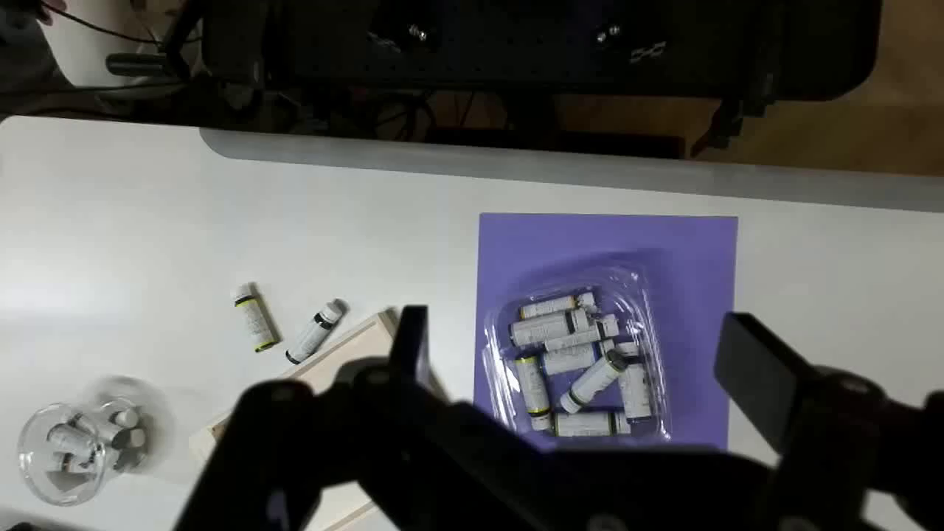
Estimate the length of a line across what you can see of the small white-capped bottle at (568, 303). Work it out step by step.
Actual size ≈ 7.6 cm
Endpoints: (519, 309), (595, 301)
Size in the image = √((595 − 519)² + (309 − 301)²) = 76 px
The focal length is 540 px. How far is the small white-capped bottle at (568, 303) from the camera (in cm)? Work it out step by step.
Depth = focal length × actual size / size in the image = 540 × 7.6 / 76 = 54.0 cm
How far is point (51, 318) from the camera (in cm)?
70.2
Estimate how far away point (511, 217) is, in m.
0.58
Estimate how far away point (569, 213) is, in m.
0.57
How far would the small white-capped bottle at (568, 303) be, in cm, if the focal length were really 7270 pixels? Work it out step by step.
Depth = focal length × actual size / size in the image = 7270 × 7.6 / 76 = 727.0 cm
